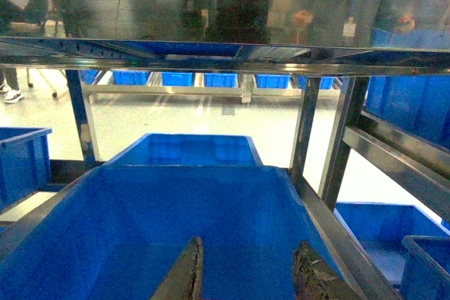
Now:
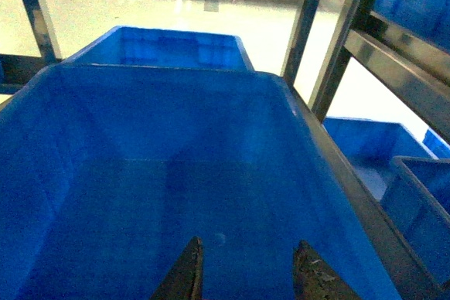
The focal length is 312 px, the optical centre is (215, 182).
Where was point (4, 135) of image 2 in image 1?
[57, 223]
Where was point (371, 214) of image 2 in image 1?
[381, 291]
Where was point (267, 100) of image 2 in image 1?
[273, 188]
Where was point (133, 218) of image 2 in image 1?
hidden
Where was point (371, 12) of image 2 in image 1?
[361, 112]
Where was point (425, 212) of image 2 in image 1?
[444, 290]
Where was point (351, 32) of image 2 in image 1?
[346, 128]
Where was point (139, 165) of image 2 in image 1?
[162, 250]
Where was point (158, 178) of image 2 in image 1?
hidden
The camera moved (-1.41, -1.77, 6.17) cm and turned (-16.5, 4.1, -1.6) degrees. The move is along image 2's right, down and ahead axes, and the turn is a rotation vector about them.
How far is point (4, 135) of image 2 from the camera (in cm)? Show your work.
Match in image 1: (57, 223)
Lens distortion: small
Without the rotation = (57, 223) rotated by (16.5, -4.1, 1.6) degrees = (27, 127)
Shift in x = 27 − 4 = 23 px
Pixels from centre = 27 − 215 = -188 px
Depth = (focal length × move right − pixels from centre × move ahead) ÷ shift = (312 × (-1.41) − (-188) × 6.17) ÷ 23 = (-439.92 − (-1159.96)) ÷ 23 = 720.04 ÷ 23 = 31.3 cm
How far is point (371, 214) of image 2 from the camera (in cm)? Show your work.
Match in image 1: (381, 291)
Lens distortion: small
Without the rotation = (381, 291) rotated by (16.5, -4.1, 1.6) degrees = (343, 199)
Shift in x = 343 − 371 = -28 px
Pixels from centre = 343 − 215 = 128 px
Depth = (focal length × move right − pixels from centre × move ahead) ÷ shift = (312 × (-1.41) − 128 × 6.17) ÷ (-28) = (-439.92 − 789.76) ÷ (-28) = -1229.68 ÷ (-28) = 43.9 cm
